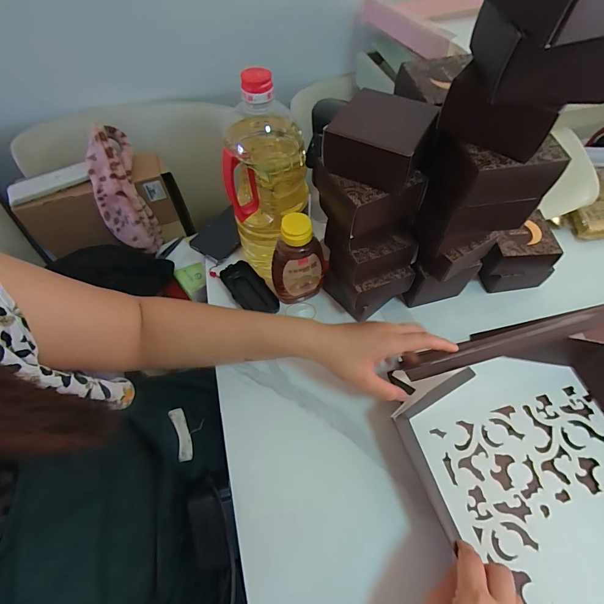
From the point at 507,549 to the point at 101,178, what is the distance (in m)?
0.780

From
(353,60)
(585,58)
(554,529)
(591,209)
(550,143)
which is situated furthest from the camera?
(353,60)

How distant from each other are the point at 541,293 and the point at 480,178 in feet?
1.137

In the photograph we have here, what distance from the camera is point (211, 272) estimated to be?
0.579m

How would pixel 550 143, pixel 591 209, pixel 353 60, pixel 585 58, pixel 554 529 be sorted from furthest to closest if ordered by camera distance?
1. pixel 353 60
2. pixel 591 209
3. pixel 554 529
4. pixel 550 143
5. pixel 585 58

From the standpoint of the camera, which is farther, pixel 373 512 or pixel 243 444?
pixel 243 444

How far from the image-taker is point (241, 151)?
0.429 m

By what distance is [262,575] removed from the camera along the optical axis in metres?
0.380

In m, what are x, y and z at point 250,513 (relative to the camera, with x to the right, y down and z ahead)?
(-0.061, 0.252, 0.416)

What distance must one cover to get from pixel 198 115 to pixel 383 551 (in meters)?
0.815

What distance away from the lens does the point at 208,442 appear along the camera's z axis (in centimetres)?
47.4

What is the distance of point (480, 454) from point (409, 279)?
232 mm

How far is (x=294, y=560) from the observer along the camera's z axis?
15.29 inches

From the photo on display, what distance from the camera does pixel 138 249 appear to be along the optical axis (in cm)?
69.4

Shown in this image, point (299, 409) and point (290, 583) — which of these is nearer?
point (290, 583)

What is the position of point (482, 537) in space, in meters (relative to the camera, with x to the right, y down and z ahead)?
(0.193, 0.252, 0.374)

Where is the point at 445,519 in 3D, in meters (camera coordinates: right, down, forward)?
(0.160, 0.242, 0.387)

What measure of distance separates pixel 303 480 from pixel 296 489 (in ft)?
0.044

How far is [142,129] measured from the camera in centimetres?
75.5

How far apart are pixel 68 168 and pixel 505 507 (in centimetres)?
83.4

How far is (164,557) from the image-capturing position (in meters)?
0.371

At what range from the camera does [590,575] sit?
0.345 metres

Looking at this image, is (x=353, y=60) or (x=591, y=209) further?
(x=353, y=60)
